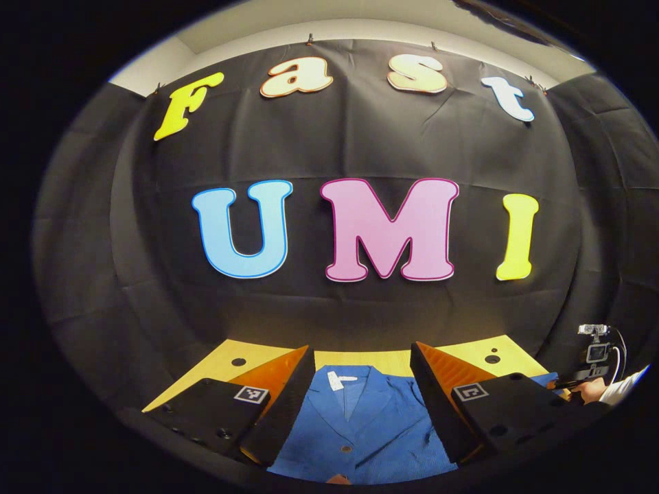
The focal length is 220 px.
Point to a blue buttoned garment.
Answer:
(360, 426)

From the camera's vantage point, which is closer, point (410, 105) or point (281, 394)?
point (281, 394)

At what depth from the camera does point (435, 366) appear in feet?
0.302

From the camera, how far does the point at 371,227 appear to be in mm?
561

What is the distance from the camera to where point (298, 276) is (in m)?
0.638

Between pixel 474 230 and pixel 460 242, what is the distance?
59 millimetres

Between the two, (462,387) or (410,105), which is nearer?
(462,387)

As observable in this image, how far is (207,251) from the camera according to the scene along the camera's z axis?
0.643 metres

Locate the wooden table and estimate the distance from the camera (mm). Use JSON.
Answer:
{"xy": [230, 364], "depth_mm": 603}

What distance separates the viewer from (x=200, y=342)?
30.62 inches

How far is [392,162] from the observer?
20.32 inches

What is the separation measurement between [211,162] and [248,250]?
336 millimetres

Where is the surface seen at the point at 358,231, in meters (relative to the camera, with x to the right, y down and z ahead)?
(0.076, -0.046, 0.568)

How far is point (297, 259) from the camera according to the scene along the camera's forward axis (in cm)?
62.4

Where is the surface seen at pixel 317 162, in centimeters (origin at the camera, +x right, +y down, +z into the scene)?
(-3.7, -25.1, 54.1)

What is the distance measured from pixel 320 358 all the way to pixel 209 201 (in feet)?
2.246

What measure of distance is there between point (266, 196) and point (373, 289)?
1.406 ft

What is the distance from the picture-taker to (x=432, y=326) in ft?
2.055

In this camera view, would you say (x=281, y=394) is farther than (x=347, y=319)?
No
